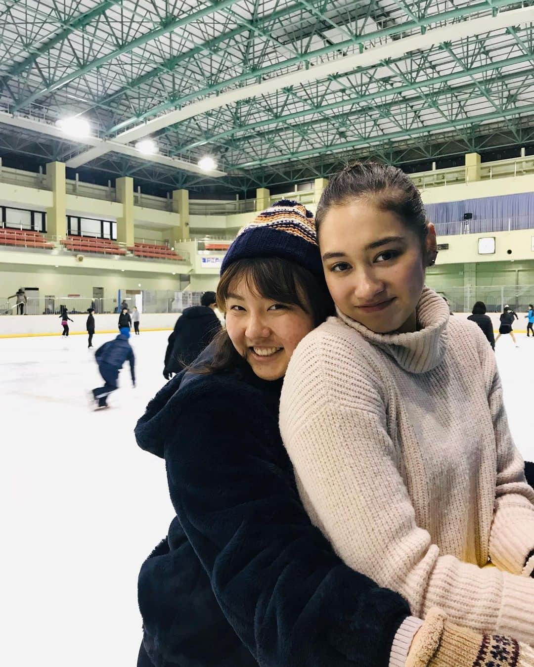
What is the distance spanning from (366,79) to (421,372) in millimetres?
22698

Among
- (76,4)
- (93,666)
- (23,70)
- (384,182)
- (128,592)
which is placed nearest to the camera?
(384,182)

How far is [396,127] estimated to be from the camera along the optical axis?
27047mm

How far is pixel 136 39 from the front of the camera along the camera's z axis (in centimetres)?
1493

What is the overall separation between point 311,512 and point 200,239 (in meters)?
33.3

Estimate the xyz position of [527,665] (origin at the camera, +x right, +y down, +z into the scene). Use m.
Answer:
(0.35, 0.45, 0.69)

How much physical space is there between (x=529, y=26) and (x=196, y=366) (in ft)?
66.0

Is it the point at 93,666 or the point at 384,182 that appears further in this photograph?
the point at 93,666

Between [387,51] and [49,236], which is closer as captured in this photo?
[387,51]

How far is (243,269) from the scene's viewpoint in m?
1.19

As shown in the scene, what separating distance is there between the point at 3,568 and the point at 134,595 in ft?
2.31

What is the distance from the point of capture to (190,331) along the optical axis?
184 inches

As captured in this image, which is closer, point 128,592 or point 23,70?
point 128,592

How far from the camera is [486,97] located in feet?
71.0

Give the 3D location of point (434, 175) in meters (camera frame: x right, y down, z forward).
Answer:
(9.33, -8.79, 28.59)

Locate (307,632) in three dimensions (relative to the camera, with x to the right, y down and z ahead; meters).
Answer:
(0.06, 0.44, 0.75)

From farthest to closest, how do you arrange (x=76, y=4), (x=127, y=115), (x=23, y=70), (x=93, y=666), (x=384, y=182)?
(x=127, y=115), (x=23, y=70), (x=76, y=4), (x=93, y=666), (x=384, y=182)

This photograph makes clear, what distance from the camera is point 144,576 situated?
3.77 ft

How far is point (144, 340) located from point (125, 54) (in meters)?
10.2

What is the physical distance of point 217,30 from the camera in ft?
54.3

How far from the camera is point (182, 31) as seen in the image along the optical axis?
16.7 meters

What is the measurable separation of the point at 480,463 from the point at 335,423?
460mm

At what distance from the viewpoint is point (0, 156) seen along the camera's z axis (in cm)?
2584
